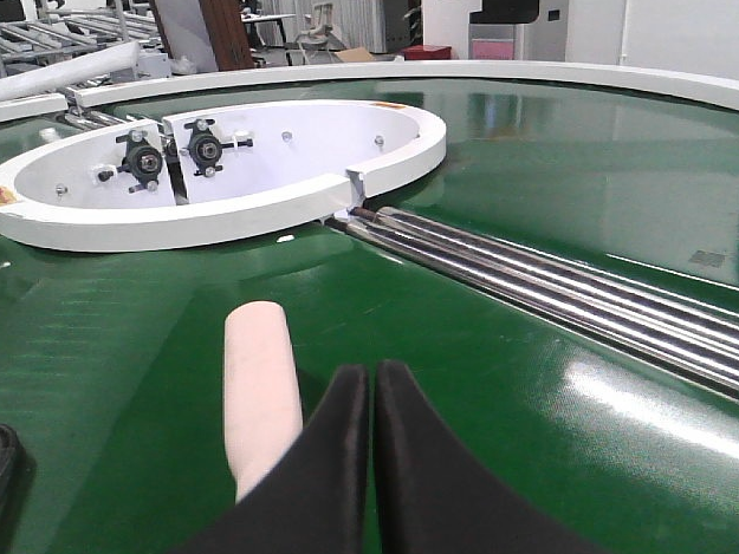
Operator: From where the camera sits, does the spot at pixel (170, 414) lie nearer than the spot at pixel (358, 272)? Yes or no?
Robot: Yes
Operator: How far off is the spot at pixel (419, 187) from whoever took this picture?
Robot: 29.8 in
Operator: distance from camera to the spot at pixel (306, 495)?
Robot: 3.1 in
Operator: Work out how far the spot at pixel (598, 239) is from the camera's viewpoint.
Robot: 22.4 in
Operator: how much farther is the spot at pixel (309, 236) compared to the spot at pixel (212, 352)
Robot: 7.2 in
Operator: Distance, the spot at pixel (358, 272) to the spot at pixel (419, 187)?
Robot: 10.3 in
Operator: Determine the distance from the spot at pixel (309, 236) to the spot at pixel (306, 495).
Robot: 21.5 in
